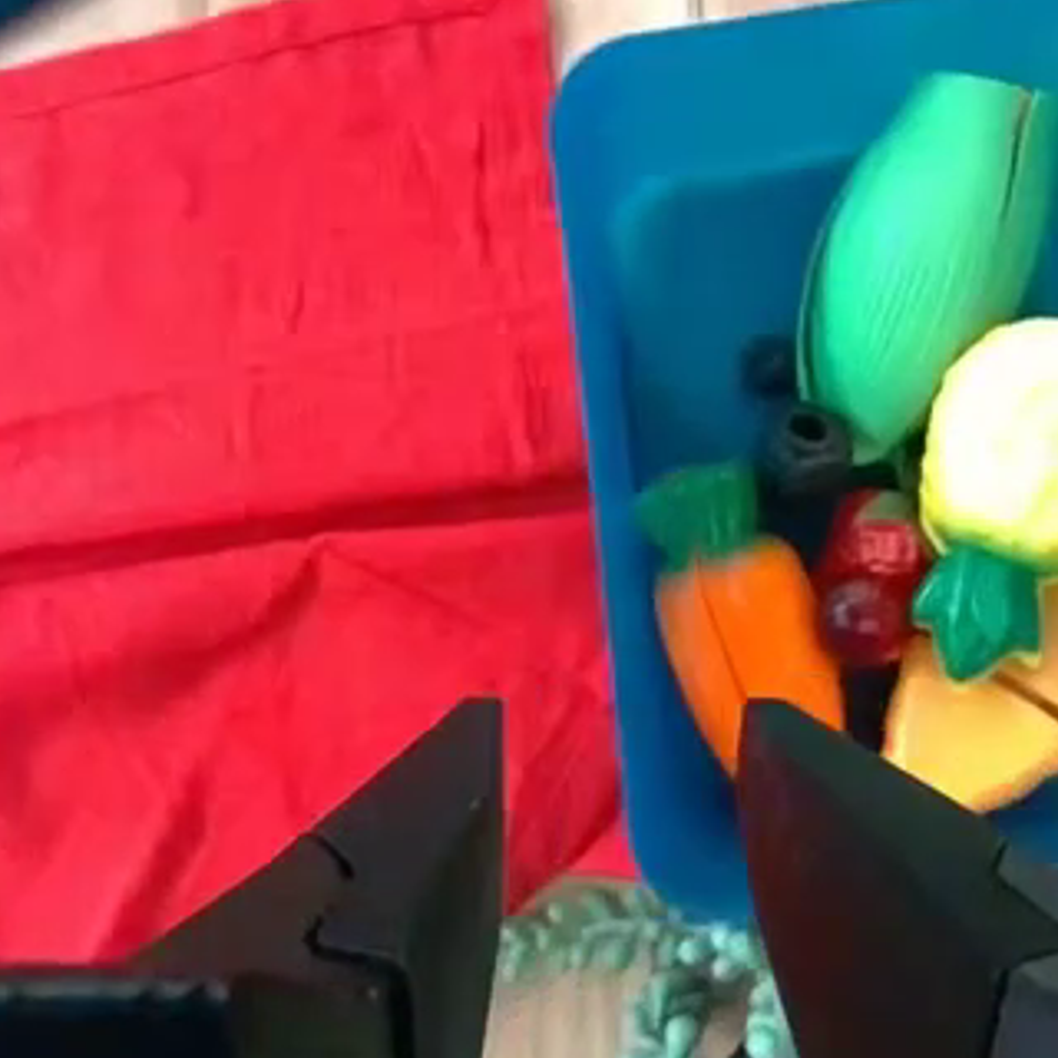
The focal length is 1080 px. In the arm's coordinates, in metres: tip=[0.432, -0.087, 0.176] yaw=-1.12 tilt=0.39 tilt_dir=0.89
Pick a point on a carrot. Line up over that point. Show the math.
Carrot: at (752, 636)
Going straight down, the gripper lands at: (693, 649)
Gap right in the image ~ 0.014 m
Gap up in the image ~ 0.003 m
Image right, in the arm's axes = (cos(yaw), sin(yaw)) = (cos(-1.12), sin(-1.12)) = (0.436, -0.900)
Image up, in the arm's axes = (-sin(yaw), cos(yaw)) = (0.900, 0.436)
Move = gap right * image right + gap up * image up = 0.014 * (0.436, -0.900) + 0.003 * (0.900, 0.436) = (0.009, -0.011) m
Target = tip + move = (0.432, -0.087) + (0.009, -0.011) = (0.441, -0.098) m
Length of the move = sqrt(0.009**2 + (-0.011)**2) = 0.014 m
Lined up to begin with (within 0.02 m)? 0.014 < 0.02, so yes
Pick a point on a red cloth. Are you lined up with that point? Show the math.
Red cloth: at (110, 497)
Going straight down, the gripper lands at: (693, 649)
Gap right in the image ~ -0.166 m
Gap up in the image ~ 0.039 m
Image right, in the arm's axes = (cos(yaw), sin(yaw)) = (cos(-1.12), sin(-1.12)) = (0.436, -0.900)
Image up, in the arm's axes = (-sin(yaw), cos(yaw)) = (0.900, 0.436)
Move = gap right * image right + gap up * image up = -0.166 * (0.436, -0.900) + 0.039 * (0.900, 0.436) = (-0.037, 0.166) m
Target = tip + move = (0.432, -0.087) + (-0.037, 0.166) = (0.395, 0.079) m
Length of the move = sqrt((-0.037)**2 + 0.166**2) = 0.170 m
Lined up (within 0.02 m)? 0.170 >= 0.02, so no
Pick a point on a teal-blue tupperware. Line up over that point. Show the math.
Teal-blue tupperware: at (619, 196)
Going straight down, the gripper lands at: (693, 649)
Gap right in the image ~ -0.020 m
Gap up in the image ~ 0.116 m
Image right, in the arm's axes = (cos(yaw), sin(yaw)) = (cos(-1.12), sin(-1.12)) = (0.436, -0.900)
Image up, in the arm's axes = (-sin(yaw), cos(yaw)) = (0.900, 0.436)
Move = gap right * image right + gap up * image up = -0.020 * (0.436, -0.900) + 0.116 * (0.900, 0.436) = (0.096, 0.069) m
Target = tip + move = (0.432, -0.087) + (0.096, 0.069) = (0.528, -0.018) m
Length of the move = sqrt(0.096**2 + 0.069**2) = 0.118 m
Lined up to begin with (within 0.02 m)? 0.118 >= 0.02, so no
